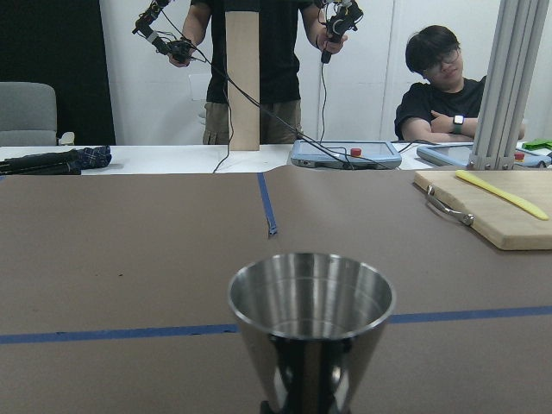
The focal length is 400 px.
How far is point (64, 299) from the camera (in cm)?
32.5
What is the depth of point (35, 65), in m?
2.10
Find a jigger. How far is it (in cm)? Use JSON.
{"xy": [311, 310], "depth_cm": 21.2}
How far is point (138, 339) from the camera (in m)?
0.28
